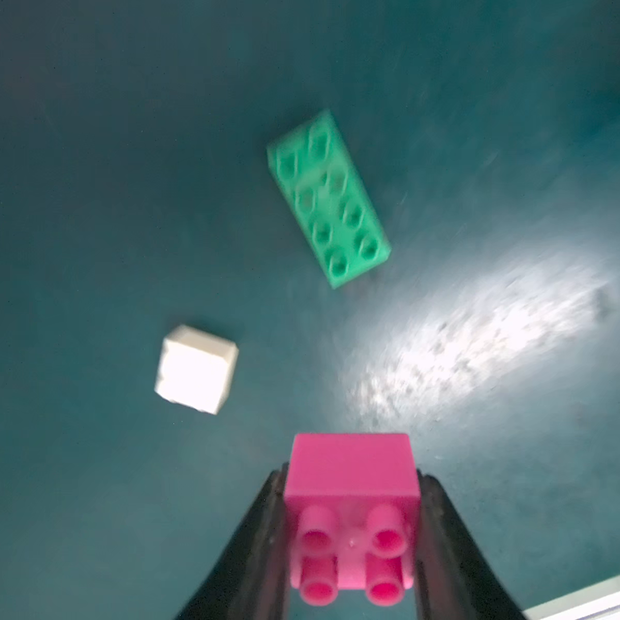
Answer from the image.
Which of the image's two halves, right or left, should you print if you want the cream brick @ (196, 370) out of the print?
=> Right.
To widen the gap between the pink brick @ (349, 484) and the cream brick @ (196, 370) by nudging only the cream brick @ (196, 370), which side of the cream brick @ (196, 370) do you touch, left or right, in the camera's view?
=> Right.
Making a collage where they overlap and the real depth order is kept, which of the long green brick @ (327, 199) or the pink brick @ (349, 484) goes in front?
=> The pink brick.
